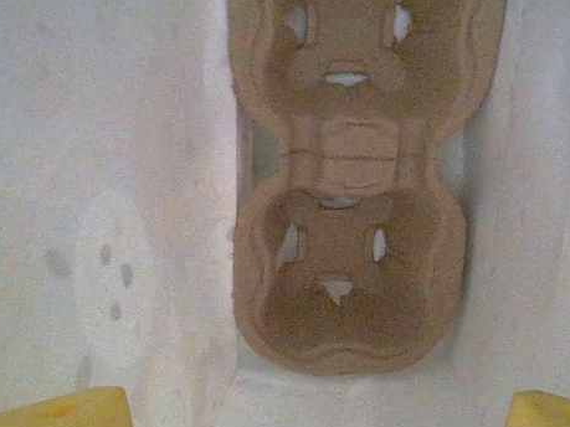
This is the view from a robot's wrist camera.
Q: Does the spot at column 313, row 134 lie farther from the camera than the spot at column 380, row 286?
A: No.
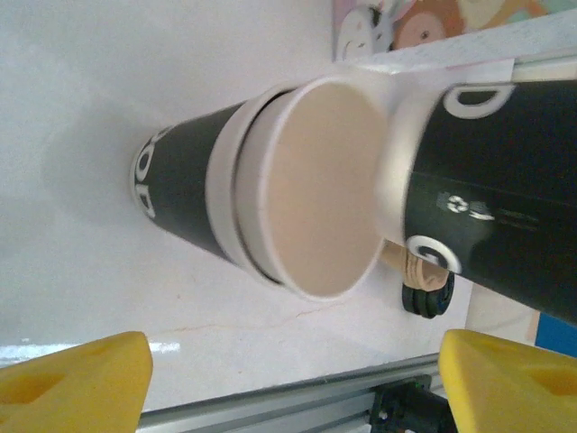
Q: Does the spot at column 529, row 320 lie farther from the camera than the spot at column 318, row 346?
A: Yes.
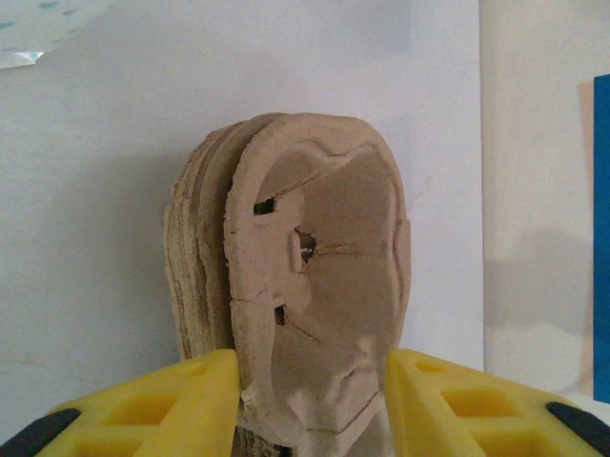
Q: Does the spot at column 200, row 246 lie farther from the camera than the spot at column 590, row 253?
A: No.
